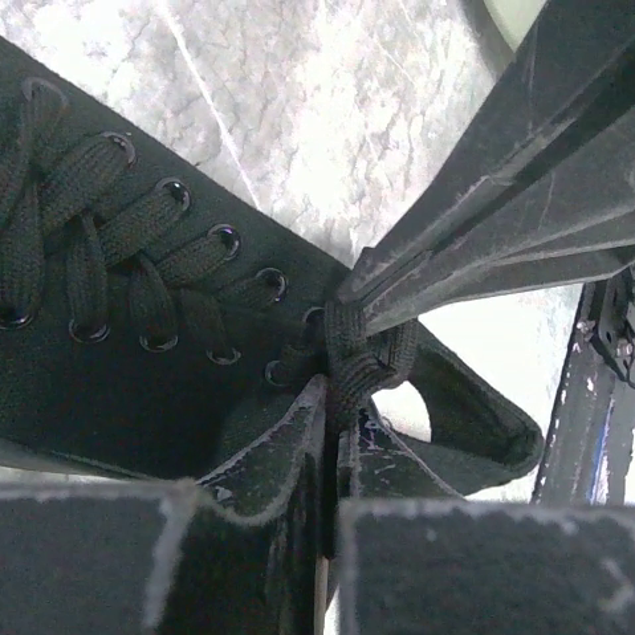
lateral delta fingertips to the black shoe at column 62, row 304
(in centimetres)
6.1 centimetres left.

